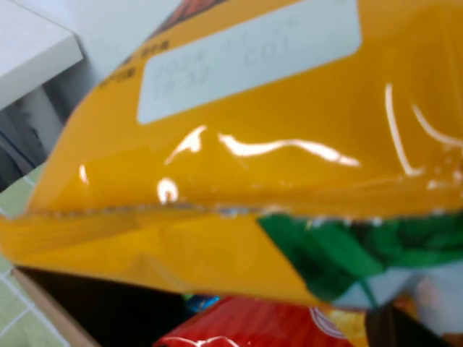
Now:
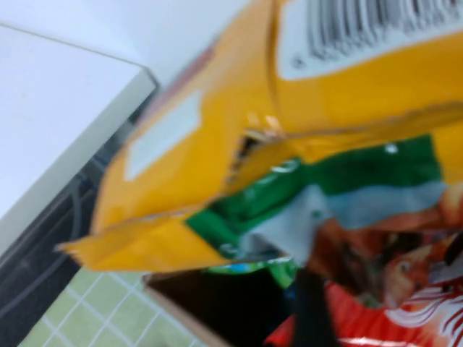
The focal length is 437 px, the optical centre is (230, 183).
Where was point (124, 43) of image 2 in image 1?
[57, 1]
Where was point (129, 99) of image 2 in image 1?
[48, 64]
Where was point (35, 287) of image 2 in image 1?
out of view
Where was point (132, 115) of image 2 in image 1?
[47, 83]
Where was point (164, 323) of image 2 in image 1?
[33, 321]
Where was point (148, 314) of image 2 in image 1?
[16, 308]
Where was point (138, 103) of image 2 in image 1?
[58, 72]
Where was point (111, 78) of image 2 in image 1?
[32, 36]
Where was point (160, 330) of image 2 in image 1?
[27, 329]
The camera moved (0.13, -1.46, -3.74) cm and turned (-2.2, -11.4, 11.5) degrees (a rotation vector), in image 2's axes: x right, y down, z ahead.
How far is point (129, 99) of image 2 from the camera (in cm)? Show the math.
Same point in image 1: (48, 64)
Lens distortion: small
With the camera's turn undone = (48, 64) rotated by (2.2, 11.4, -11.5) degrees = (122, 82)
Disparity in y = 82 − 99 = -17 px
Pixels from centre = 82 − 183 = -101 px
Depth = (focal length × move down − pixels from centre × move ahead) / disparity = (437 × (-1.46) − (-101) × (-3.74)) / (-17) = (-638.02 − 377.74) / (-17) = -1015.76 / (-17) = 59.8 cm
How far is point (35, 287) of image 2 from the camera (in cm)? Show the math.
Same point in image 1: out of view, so can't triangulate
Estimated depth ≈ 146.1 cm
